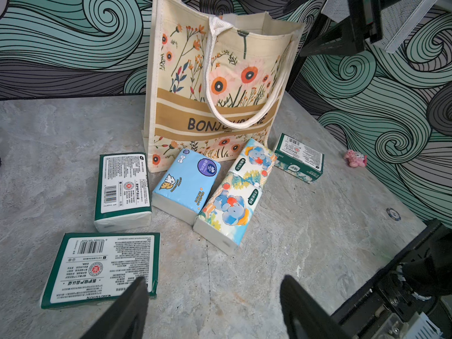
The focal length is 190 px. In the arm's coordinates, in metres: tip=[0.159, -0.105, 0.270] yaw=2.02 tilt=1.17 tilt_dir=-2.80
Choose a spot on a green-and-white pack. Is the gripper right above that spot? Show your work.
Green-and-white pack: pixel (100, 262)
Where the gripper would land: (174, 321)
Error right in the image: about -0.117 m
Error up in the image: about 0.060 m
Image right, in the arm's axes = (cos(yaw), sin(yaw)) = (cos(2.02), sin(2.02)) = (-0.434, 0.901)
Image up, in the arm's axes = (-sin(yaw), cos(yaw)) = (-0.901, -0.434)
Move = error right * image right + error up * image up = -0.117 * (-0.434, 0.901) + 0.060 * (-0.901, -0.434) = (-0.003, -0.131) m
Target = tip + move = (0.159, -0.105) + (-0.003, -0.131) = (0.156, -0.236) m
Length of the move = sqrt((-0.003)^2 + (-0.131)^2) = 0.131 m
Lined up (within 0.02 m)? 0.131 >= 0.02, so no
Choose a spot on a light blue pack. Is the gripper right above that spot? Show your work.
Light blue pack: pixel (181, 192)
Where the gripper would land: (174, 321)
Error right in the image: about -0.016 m, after correcting for the viewing angle (in raw pixels, the point is right of the landing spot)
Error up in the image: about 0.186 m
Image right, in the arm's axes = (cos(yaw), sin(yaw)) = (cos(2.02), sin(2.02)) = (-0.434, 0.901)
Image up, in the arm's axes = (-sin(yaw), cos(yaw)) = (-0.901, -0.434)
Move = error right * image right + error up * image up = -0.016 * (-0.434, 0.901) + 0.186 * (-0.901, -0.434) = (-0.161, -0.095) m
Target = tip + move = (0.159, -0.105) + (-0.161, -0.095) = (-0.002, -0.200) m
Length of the move = sqrt((-0.161)^2 + (-0.095)^2) = 0.187 m
Lined up (within 0.02 m)? 0.187 >= 0.02, so no
